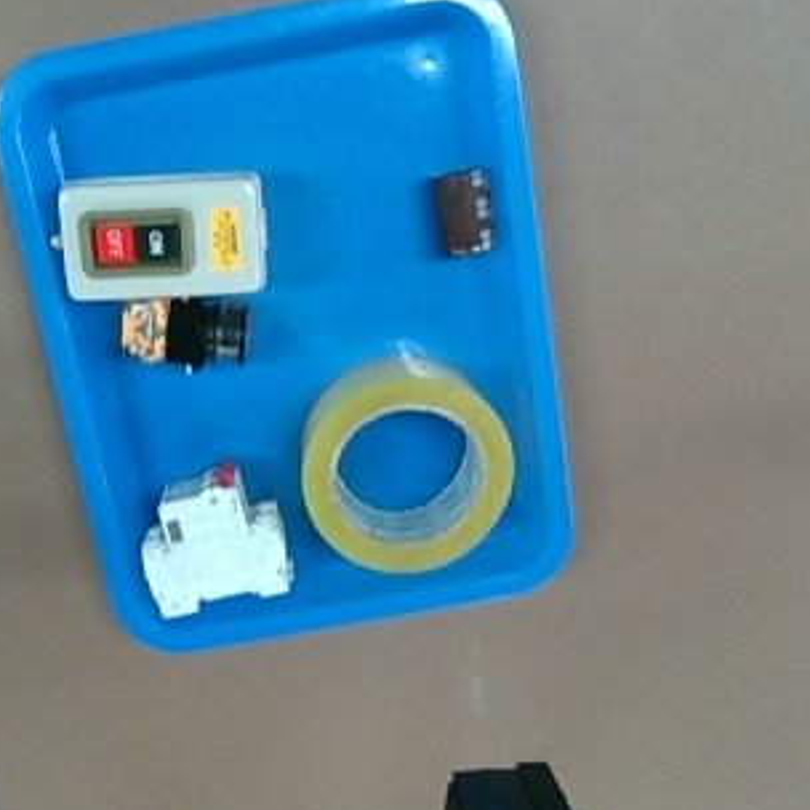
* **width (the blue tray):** 26.5 cm
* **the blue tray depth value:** 52.9 cm
